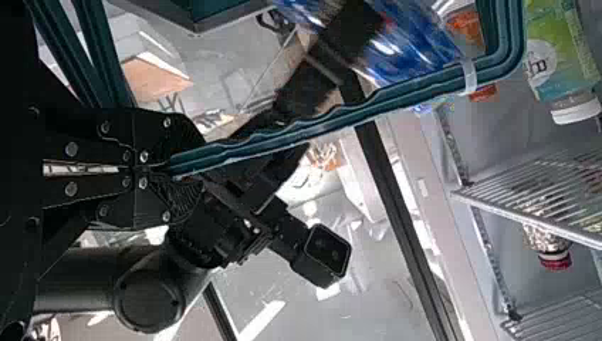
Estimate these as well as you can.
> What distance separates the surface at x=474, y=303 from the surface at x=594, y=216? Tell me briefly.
Roughly 14.1 inches in a straight line.
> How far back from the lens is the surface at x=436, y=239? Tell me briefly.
Estimated at 23.6 inches.
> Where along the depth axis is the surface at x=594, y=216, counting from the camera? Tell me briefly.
13.2 inches, roughly.
